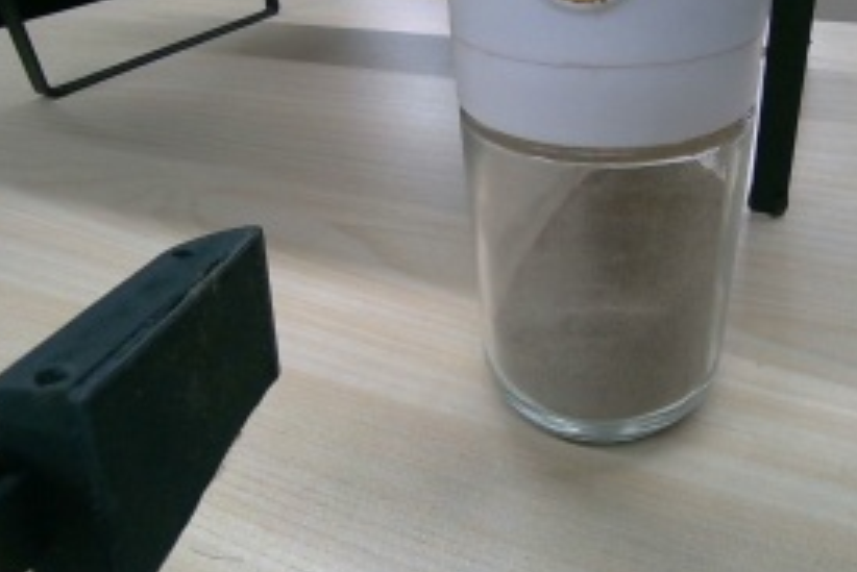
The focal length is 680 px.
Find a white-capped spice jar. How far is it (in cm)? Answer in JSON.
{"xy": [605, 145], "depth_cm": 12.4}
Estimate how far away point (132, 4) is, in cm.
58.8
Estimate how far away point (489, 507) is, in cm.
15.4
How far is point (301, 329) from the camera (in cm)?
21.0
